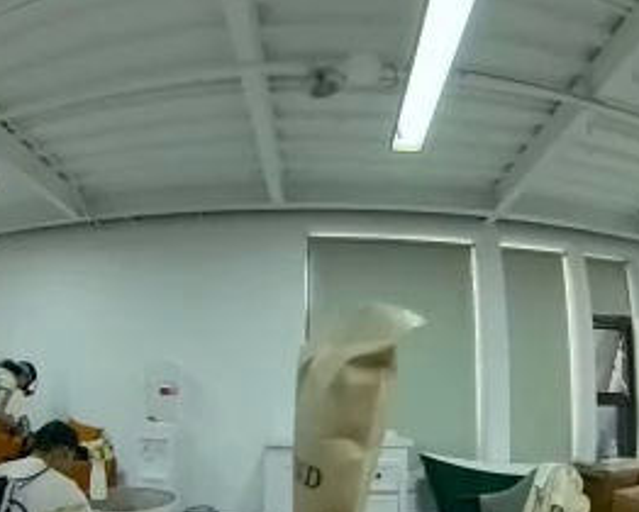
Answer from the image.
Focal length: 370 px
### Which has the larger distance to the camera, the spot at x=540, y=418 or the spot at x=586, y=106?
the spot at x=540, y=418

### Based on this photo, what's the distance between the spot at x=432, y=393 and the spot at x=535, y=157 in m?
approximately 2.03 meters

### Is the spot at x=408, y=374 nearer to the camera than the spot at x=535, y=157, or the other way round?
the spot at x=535, y=157

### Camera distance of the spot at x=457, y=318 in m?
approximately 3.17 meters

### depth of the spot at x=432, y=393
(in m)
approximately 2.92 meters

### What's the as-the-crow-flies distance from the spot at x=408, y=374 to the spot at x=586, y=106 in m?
approximately 2.32 meters

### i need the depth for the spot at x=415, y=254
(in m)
approximately 3.37 meters

